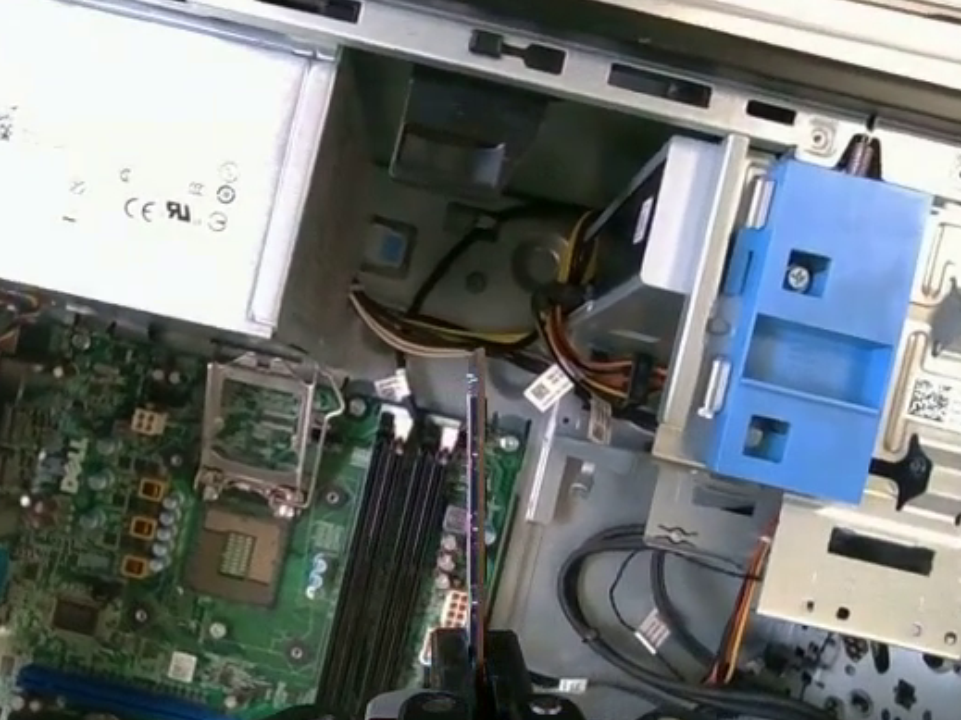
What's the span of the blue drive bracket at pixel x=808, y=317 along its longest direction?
Best guess, 8.1 cm.

